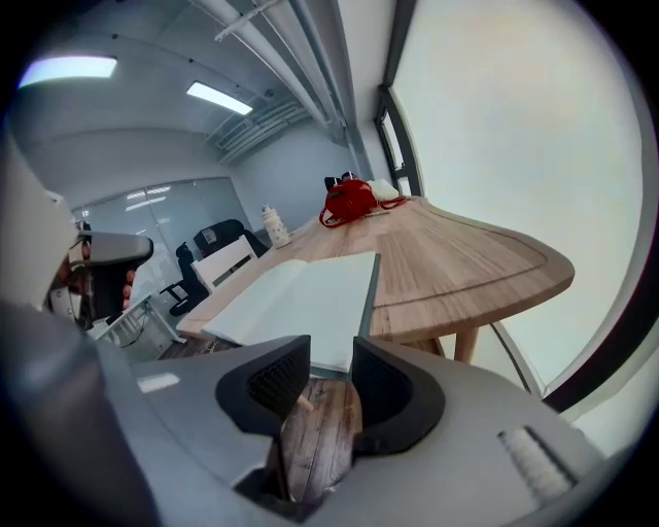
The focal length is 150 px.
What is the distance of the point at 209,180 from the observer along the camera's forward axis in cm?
274.0

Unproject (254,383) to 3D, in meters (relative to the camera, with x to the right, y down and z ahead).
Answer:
(-0.035, 0.056, 0.055)

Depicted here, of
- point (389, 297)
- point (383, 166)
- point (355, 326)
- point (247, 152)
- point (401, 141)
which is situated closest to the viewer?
point (355, 326)

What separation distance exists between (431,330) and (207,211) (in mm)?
3860

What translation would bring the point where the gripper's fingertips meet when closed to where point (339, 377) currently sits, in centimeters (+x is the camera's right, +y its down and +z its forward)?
(1.3, 4.9, 1.0)

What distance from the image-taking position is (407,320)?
0.431ft

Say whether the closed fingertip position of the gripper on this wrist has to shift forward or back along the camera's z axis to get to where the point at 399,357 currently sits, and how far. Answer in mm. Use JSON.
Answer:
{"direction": "back", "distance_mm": 36}

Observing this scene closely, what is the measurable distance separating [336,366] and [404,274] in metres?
0.143

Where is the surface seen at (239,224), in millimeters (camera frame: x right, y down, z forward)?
(-837, -322, 1267)

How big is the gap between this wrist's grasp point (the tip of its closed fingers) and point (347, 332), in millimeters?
44

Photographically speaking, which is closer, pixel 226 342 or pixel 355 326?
pixel 355 326

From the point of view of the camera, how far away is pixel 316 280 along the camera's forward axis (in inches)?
10.16

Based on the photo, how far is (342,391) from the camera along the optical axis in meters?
0.666

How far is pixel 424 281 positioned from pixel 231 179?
15.446ft

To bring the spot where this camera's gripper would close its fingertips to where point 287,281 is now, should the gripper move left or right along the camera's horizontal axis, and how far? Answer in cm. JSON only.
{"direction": "left", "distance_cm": 7.6}

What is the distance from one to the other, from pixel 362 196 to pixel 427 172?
0.991m

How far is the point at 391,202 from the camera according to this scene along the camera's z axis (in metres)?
0.659

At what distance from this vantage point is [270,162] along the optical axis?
318.2 cm

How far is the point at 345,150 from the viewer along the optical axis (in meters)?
2.852

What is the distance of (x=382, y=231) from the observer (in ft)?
1.276

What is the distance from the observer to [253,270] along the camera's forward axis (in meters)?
0.491

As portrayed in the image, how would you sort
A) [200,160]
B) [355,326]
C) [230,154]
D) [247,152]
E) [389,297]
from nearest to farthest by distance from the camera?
[355,326]
[389,297]
[200,160]
[230,154]
[247,152]

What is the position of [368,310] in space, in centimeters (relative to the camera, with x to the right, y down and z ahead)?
(3.9, 5.4, 16.0)

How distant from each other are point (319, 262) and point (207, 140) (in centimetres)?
418.3

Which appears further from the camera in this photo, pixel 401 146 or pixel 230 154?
pixel 230 154

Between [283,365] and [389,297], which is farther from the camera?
[389,297]

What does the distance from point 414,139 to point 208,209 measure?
12.168ft
